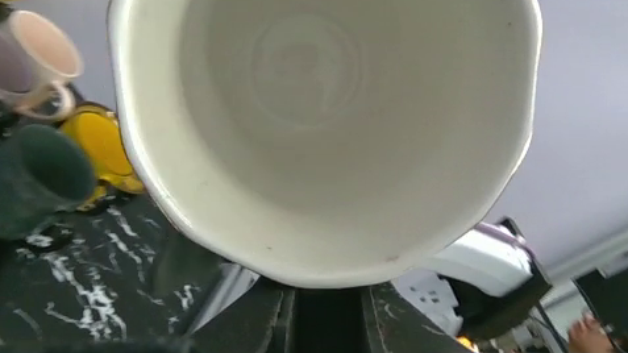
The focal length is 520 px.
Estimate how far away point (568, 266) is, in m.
0.843
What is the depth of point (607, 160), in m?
0.792
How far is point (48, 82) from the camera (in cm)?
56.4
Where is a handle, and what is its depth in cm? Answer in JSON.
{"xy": [61, 112], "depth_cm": 56.6}
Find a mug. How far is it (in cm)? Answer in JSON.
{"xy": [37, 178], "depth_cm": 49.0}
